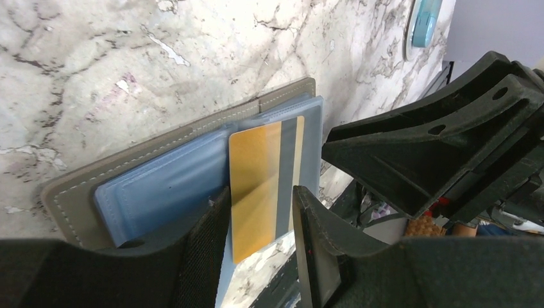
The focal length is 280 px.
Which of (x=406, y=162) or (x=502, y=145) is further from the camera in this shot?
(x=406, y=162)

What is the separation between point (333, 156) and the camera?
0.674 ft

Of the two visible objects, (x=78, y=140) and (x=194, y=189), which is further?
(x=194, y=189)

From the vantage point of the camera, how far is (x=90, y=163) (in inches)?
3.89

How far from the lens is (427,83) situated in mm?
475

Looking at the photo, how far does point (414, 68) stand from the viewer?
0.386 meters

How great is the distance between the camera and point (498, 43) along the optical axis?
0.494 m

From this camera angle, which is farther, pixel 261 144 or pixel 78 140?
pixel 261 144

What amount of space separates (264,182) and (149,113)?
75 millimetres

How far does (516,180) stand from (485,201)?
0.066 ft

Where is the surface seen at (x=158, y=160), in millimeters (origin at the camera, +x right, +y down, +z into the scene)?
(-47, 1, 112)

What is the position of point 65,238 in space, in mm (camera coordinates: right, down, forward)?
(-76, 29, 100)

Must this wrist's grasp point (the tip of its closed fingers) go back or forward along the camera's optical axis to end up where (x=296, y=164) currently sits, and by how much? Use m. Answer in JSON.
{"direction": "forward", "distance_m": 0.029}

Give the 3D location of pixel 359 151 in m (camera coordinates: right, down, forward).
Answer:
(0.059, -0.004, 0.193)

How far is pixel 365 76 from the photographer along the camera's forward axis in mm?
264

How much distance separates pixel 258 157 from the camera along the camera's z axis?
0.497ft

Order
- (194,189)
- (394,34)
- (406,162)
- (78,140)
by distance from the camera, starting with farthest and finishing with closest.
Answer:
1. (394,34)
2. (406,162)
3. (194,189)
4. (78,140)

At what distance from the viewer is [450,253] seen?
0.033m

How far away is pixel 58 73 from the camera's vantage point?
0.084 m

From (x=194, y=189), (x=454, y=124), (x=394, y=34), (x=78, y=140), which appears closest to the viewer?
(x=78, y=140)

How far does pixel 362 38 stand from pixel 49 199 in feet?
0.780

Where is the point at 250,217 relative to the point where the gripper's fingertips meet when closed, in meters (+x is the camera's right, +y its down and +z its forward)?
(-0.007, 0.017, 0.015)

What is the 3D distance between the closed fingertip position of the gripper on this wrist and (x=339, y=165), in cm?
8.1

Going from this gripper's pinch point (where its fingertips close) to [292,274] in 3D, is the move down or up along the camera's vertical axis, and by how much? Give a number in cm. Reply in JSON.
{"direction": "down", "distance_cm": 9.6}

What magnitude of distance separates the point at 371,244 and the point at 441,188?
0.123 meters

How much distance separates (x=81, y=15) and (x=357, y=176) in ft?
0.588
